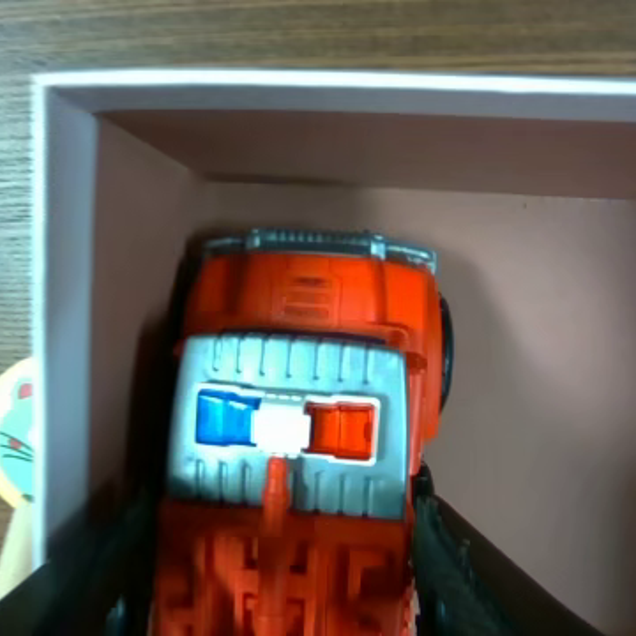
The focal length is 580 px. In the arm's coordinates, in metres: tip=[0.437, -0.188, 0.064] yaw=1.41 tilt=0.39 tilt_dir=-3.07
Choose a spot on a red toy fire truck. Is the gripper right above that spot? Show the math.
Red toy fire truck: pixel (295, 424)
Going straight down, the gripper lands at: (281, 522)
Gap right in the picture ~ 0.002 m
Gap up in the picture ~ 0.018 m
Picture right, in the arm's axes = (cos(yaw), sin(yaw)) = (cos(1.41), sin(1.41)) = (0.160, 0.987)
Picture up, in the arm's axes = (-sin(yaw), cos(yaw)) = (-0.987, 0.160)
Move = gap right * picture right + gap up * picture up = 0.002 * (0.160, 0.987) + 0.018 * (-0.987, 0.160) = (-0.017, 0.005) m
Target = tip + move = (0.437, -0.188) + (-0.017, 0.005) = (0.420, -0.183) m
Length of the move = sqrt((-0.017)**2 + 0.005**2) = 0.018 m
Lined up (within 0.02 m)? 0.018 < 0.02, so yes
